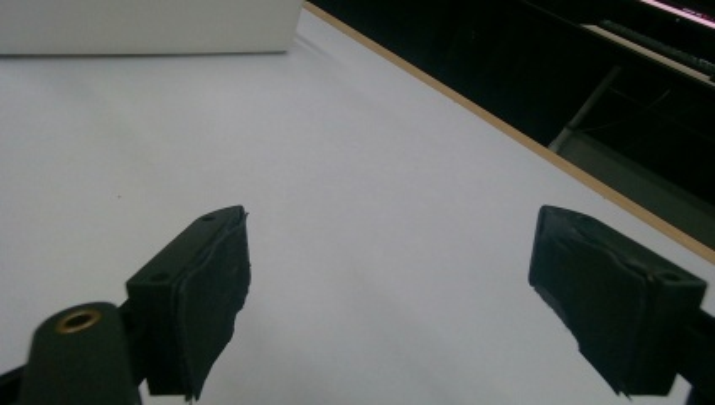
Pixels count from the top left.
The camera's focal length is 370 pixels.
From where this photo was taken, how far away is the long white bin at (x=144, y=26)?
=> 28.8 cm
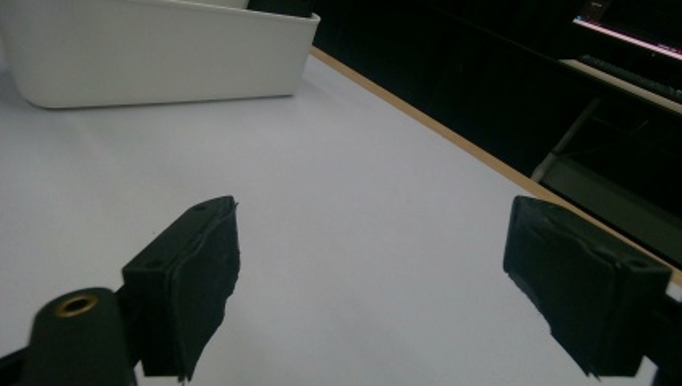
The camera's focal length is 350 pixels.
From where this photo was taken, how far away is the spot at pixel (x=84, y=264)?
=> 18.7 cm
